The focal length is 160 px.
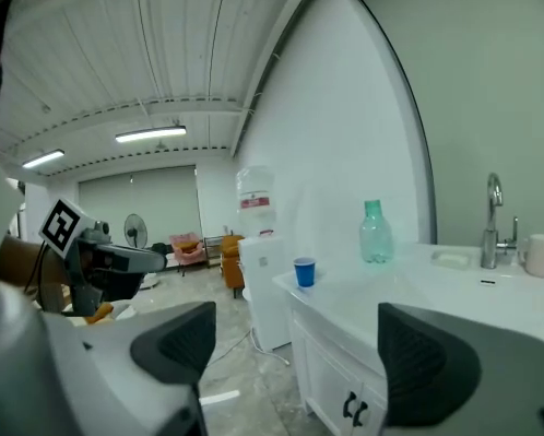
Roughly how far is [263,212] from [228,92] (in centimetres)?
232.6

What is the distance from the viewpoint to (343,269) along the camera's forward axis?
544 mm

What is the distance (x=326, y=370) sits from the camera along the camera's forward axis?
0.331m

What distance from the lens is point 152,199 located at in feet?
12.460

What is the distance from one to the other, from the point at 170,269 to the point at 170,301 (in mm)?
1708

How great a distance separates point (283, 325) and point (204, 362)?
123.7 cm

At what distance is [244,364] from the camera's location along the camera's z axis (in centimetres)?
93.7

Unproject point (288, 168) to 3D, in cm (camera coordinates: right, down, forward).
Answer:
(15.2, -45.7, 148.8)

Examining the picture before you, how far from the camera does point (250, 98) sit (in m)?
2.168

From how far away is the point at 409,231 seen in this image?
0.521m

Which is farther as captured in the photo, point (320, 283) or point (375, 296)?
point (320, 283)

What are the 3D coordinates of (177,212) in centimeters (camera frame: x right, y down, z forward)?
(-241.8, -14.8, 398.5)

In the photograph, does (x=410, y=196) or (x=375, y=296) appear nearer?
(x=375, y=296)

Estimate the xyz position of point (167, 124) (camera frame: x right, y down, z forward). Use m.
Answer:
(-2.039, -1.796, 2.718)

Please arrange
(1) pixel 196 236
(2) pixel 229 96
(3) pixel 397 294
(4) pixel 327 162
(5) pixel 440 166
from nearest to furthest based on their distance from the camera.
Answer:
(3) pixel 397 294
(5) pixel 440 166
(4) pixel 327 162
(2) pixel 229 96
(1) pixel 196 236

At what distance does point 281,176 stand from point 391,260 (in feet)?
4.463

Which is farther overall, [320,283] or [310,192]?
[310,192]

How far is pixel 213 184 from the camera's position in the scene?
13.758 feet

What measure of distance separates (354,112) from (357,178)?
0.354m

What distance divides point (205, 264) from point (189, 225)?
111.1 centimetres

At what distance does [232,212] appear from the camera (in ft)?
14.064

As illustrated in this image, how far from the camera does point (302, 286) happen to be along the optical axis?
0.469 metres

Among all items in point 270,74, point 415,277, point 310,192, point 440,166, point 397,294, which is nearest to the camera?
point 397,294
